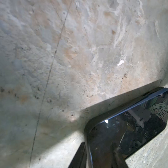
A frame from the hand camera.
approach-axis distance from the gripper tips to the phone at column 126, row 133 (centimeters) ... 3
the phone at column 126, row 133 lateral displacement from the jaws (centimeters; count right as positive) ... 4
